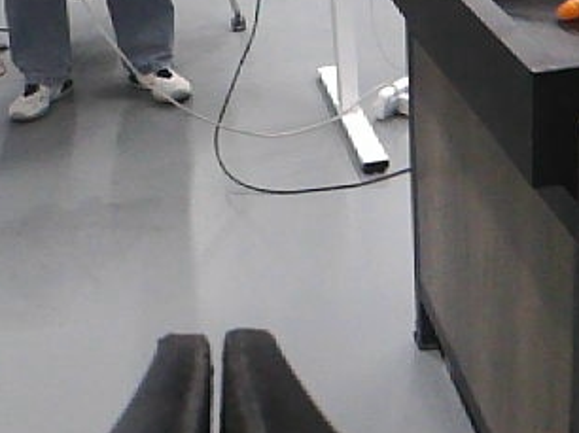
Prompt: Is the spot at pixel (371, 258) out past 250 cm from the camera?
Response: No.

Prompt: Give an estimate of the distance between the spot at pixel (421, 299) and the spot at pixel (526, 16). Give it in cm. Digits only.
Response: 66.0

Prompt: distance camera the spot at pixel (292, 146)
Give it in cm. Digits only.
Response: 240.0

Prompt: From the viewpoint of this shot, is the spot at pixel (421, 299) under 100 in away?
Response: Yes.

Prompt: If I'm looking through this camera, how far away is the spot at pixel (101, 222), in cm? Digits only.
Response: 214.4

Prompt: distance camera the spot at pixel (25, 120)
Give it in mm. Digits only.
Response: 2707

